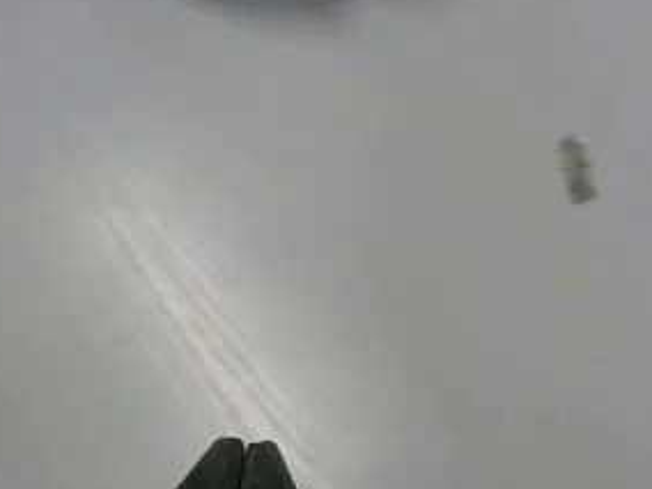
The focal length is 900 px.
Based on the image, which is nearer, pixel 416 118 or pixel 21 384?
pixel 21 384

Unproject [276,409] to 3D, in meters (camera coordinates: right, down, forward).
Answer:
(-0.020, 0.067, 0.360)

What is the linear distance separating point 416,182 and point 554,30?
9.6 centimetres

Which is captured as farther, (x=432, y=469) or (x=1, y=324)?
(x=1, y=324)

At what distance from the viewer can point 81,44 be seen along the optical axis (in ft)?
1.38

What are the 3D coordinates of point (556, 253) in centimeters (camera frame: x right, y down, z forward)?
(9.5, 0.4, 38.2)

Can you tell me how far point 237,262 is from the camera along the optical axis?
1.253ft

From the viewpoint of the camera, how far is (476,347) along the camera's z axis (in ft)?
1.21

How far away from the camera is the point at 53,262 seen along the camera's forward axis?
0.38m

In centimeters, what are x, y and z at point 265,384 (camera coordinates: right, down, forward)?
(-2.5, 5.7, 36.3)

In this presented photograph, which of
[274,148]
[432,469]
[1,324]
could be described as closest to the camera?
[432,469]

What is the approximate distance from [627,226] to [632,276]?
0.02m

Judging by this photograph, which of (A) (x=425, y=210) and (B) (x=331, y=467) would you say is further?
(A) (x=425, y=210)

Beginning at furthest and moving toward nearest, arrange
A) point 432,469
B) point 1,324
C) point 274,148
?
point 274,148, point 1,324, point 432,469

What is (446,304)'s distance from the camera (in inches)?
14.74

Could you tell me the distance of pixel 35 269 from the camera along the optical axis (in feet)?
1.25

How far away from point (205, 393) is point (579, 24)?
0.23 m

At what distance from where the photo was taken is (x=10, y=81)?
41.5cm

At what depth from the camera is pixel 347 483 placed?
349 mm

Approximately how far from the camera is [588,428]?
1.167 feet

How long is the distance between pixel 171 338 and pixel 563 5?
0.23 meters

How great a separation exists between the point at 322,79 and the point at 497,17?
8.4 centimetres

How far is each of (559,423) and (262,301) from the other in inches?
5.08
